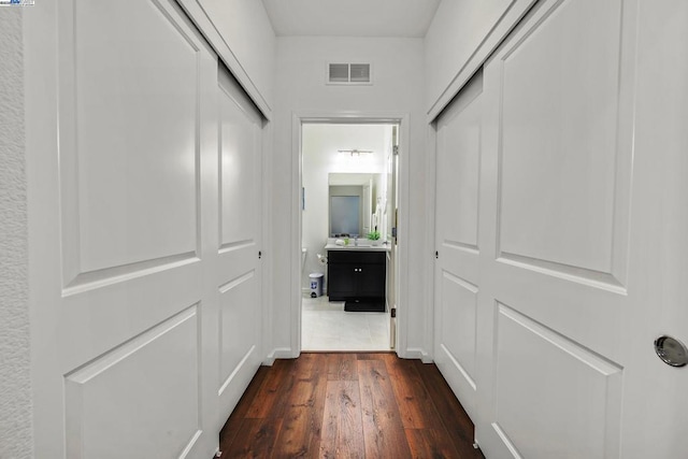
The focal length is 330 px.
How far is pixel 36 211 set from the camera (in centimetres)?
62

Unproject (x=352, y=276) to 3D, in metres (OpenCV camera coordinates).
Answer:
(0.10, 0.61, 4.23)

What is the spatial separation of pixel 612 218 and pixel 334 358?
2191mm

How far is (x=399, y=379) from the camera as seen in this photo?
2.25 meters

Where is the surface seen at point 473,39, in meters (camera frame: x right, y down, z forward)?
(0.65, -0.95, 1.63)

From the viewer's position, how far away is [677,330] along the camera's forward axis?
65 centimetres

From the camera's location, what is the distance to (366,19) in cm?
233

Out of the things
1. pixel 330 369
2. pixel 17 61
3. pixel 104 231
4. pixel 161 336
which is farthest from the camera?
pixel 330 369

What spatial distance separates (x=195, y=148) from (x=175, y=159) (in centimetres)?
17

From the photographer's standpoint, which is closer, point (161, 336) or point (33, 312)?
point (33, 312)

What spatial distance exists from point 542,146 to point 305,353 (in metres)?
2.26

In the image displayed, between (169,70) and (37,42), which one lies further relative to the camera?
(169,70)

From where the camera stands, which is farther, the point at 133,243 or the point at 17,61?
the point at 133,243

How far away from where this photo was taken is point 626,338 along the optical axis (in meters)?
0.77

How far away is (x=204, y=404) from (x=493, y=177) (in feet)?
5.24

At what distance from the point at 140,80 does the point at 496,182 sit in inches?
54.2

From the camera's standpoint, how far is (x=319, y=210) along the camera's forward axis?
4.88 meters

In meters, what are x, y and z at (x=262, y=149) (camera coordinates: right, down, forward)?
(-0.59, -0.58, 2.38)

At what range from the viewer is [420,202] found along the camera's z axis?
2.54 metres

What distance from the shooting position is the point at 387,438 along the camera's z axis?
5.37ft

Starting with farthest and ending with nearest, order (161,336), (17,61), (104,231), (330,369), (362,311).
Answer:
(362,311) → (330,369) → (161,336) → (104,231) → (17,61)

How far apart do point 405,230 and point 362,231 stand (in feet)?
7.70

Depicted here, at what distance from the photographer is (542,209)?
112 centimetres
